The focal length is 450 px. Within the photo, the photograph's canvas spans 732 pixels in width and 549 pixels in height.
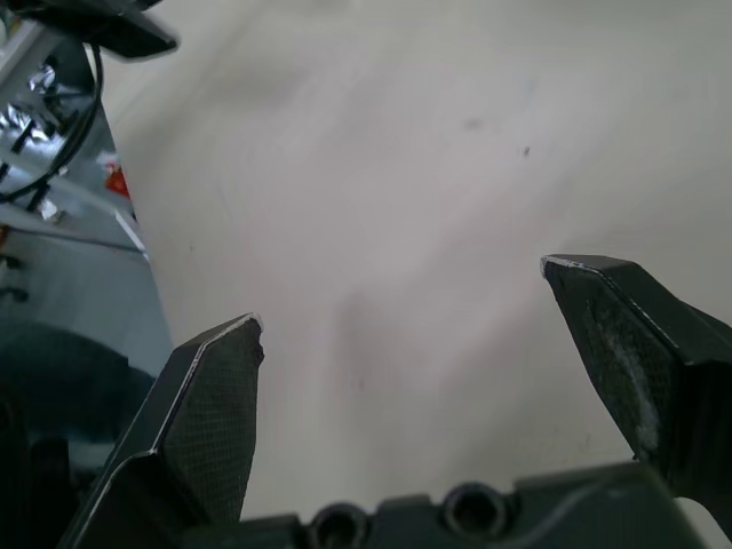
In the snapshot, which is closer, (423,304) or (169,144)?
(423,304)

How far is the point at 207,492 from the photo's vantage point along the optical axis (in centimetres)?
6.7

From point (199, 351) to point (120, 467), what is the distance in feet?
0.07

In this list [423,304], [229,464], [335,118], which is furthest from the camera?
[335,118]

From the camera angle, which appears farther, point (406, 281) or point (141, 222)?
point (141, 222)

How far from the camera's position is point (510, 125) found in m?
0.14

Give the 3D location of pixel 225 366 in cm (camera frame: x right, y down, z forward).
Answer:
(-2.7, 1.7, 8.3)

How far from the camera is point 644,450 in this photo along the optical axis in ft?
0.23

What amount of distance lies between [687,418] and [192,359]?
75 millimetres

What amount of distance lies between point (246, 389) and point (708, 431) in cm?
7.6

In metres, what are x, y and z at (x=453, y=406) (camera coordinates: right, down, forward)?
(0.020, 0.033, 0.109)

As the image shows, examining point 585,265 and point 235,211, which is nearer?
point 585,265

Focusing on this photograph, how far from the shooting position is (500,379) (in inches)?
4.18

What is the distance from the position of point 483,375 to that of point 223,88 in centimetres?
20.8

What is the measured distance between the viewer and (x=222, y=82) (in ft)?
0.79

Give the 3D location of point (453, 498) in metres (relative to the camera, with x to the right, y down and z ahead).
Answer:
(0.010, 0.028, 0.055)

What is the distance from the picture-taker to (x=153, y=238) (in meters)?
0.22

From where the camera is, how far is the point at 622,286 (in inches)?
2.90

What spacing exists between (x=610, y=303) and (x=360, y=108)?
0.440ft

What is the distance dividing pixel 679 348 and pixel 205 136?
0.739 feet

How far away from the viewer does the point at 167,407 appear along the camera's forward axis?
0.07m

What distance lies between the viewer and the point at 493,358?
110mm

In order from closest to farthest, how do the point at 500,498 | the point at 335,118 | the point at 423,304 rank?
the point at 500,498 → the point at 423,304 → the point at 335,118
